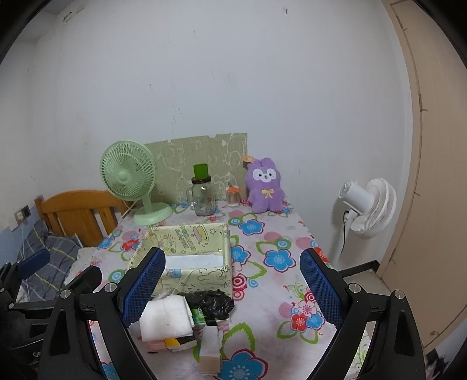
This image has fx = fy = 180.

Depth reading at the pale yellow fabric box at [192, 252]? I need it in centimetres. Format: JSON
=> {"result_cm": 43.8}
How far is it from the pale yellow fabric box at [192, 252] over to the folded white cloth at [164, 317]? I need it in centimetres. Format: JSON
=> {"result_cm": 22.1}
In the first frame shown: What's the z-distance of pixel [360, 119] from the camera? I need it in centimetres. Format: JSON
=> {"result_cm": 64.8}
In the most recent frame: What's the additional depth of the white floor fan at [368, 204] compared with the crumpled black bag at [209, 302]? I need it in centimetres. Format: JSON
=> {"result_cm": 33.2}
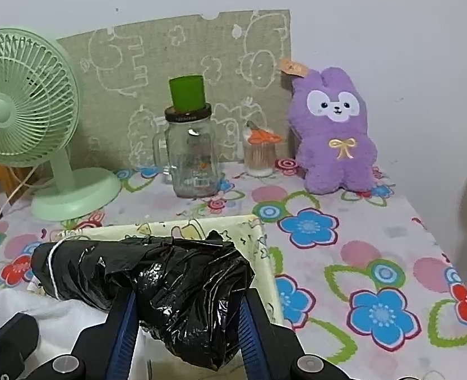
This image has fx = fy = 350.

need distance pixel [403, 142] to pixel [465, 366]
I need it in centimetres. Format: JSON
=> {"result_cm": 50.7}
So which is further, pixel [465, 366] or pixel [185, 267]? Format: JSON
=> {"result": "pixel [465, 366]"}
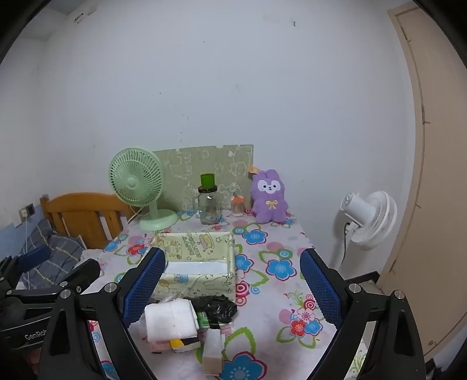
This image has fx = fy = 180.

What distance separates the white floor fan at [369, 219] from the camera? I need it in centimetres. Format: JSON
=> {"result_cm": 60.9}
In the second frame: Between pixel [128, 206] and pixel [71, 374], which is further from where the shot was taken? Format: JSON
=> {"result": "pixel [128, 206]"}
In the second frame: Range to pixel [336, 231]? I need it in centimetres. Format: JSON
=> {"result_cm": 44.6}
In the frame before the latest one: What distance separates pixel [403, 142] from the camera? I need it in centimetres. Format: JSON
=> {"result_cm": 65.7}
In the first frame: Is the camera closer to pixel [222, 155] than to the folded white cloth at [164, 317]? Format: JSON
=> {"result": false}
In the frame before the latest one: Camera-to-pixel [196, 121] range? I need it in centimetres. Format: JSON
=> {"result_cm": 49.0}
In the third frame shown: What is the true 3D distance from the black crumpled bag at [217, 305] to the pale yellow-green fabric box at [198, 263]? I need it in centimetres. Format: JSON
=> {"result_cm": 18.3}
